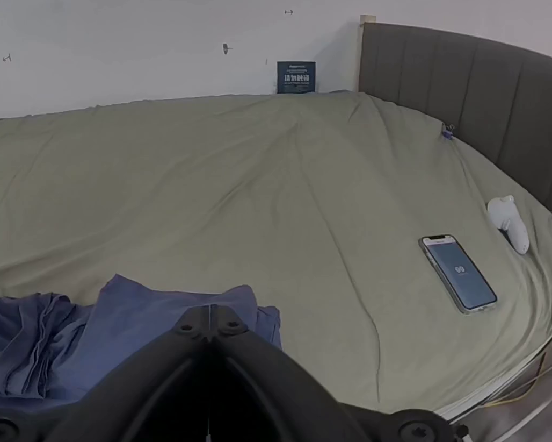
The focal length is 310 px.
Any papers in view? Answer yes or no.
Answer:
No.
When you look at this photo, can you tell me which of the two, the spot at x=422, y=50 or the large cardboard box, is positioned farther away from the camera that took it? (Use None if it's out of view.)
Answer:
None
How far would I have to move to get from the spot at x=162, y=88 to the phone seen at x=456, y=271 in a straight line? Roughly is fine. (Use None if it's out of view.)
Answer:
47 inches.
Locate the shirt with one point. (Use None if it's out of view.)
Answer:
x=29, y=342
